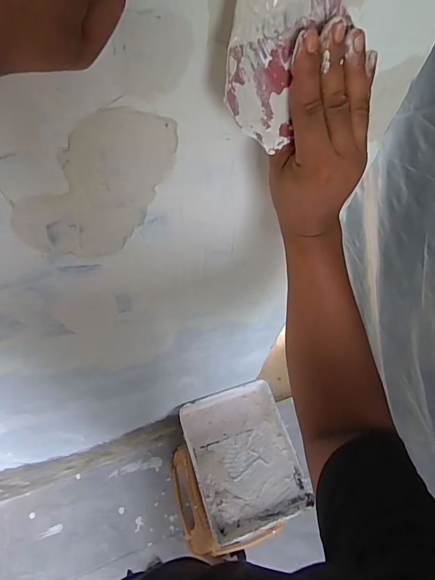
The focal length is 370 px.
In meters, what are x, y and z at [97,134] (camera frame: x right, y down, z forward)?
(-0.095, -0.122, 0.291)

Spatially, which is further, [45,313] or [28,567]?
[28,567]

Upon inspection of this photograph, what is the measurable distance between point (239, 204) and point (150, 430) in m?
0.96

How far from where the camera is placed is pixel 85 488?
52.18 inches

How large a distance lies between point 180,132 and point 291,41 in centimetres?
11.1

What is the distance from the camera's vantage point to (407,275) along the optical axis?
64.5cm

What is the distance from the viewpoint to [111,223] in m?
0.37

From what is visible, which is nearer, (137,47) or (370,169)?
(137,47)

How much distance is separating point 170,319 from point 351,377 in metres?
0.31

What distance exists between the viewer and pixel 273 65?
0.25 meters

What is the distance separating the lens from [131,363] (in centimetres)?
66.6

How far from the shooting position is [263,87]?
25.7 cm

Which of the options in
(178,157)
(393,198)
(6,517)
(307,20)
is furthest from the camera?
(6,517)

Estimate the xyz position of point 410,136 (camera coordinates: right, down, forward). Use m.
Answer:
(0.263, -0.209, 0.505)

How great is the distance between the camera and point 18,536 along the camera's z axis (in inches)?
48.43

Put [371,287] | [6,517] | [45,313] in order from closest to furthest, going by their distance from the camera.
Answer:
[45,313], [371,287], [6,517]

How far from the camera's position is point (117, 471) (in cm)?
136.7

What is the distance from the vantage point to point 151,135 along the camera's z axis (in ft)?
1.01

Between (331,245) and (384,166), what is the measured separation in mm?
315

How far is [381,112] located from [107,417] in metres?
0.84

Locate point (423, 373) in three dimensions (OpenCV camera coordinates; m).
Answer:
(0.395, 0.161, 0.709)

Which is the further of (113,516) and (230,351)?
(113,516)

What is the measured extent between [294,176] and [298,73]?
6.8 centimetres
